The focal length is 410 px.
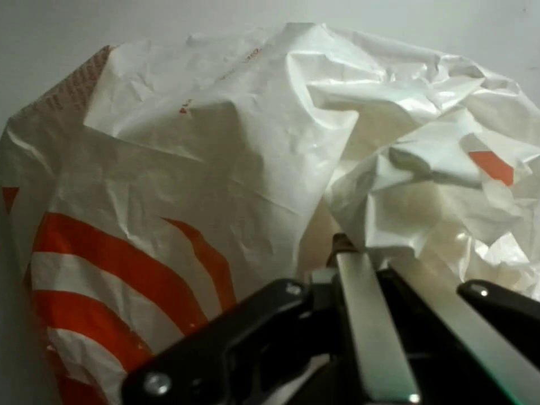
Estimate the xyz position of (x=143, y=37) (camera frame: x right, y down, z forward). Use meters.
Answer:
(-0.090, -0.117, 0.296)

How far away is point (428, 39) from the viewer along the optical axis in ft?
0.96

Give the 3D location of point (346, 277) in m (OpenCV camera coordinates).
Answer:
(0.023, 0.023, 0.125)

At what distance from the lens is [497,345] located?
87mm

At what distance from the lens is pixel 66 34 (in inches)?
11.67

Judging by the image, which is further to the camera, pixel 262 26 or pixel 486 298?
pixel 262 26

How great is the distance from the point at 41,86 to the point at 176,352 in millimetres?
283

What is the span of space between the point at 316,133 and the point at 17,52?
0.846 feet

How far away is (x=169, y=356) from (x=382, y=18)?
278 mm

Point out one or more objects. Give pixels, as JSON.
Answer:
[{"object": "red-printed white plastic bag", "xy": [258, 191]}]

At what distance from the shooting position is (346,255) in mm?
146

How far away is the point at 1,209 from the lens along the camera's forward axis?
1.070 ft

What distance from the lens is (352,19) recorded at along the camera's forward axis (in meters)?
0.29

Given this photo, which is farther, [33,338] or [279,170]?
[33,338]

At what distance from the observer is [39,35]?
0.30m

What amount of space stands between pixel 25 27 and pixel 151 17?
8.9 centimetres

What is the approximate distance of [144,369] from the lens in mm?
86

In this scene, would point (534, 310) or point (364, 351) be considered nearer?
point (364, 351)
